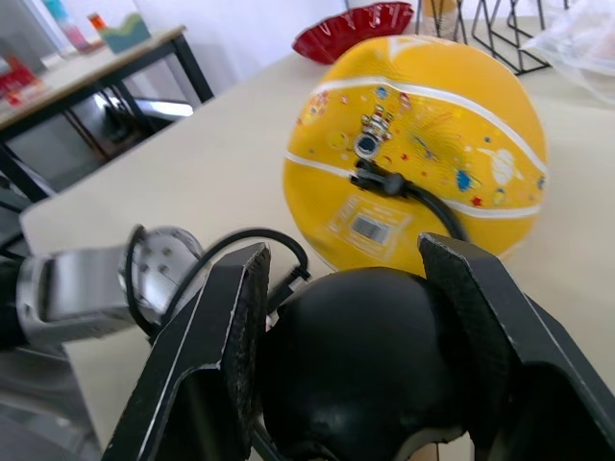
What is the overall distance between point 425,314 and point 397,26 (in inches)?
29.81

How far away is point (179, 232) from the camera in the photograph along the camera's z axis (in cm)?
27.9

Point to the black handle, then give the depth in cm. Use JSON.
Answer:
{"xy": [370, 364], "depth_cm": 6.7}

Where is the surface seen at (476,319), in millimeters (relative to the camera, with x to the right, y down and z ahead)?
(30, 17, 67)

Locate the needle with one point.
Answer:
[370, 176]

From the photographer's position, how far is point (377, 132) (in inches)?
9.61

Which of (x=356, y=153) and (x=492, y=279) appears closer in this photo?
(x=492, y=279)

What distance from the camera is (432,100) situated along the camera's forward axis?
205 millimetres

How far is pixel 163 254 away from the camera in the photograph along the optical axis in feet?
0.849

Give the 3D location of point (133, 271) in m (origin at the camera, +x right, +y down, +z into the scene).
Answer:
(-0.117, 0.030, 0.252)

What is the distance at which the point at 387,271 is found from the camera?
0.289ft

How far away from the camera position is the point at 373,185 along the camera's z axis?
0.776ft

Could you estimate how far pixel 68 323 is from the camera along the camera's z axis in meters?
0.248

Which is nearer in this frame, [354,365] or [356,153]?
[354,365]

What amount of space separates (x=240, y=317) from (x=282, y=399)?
1.7 centimetres

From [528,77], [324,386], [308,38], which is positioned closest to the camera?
[324,386]

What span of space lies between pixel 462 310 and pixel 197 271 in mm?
174

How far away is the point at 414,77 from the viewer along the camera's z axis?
213 mm

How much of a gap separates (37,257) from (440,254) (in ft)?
0.911
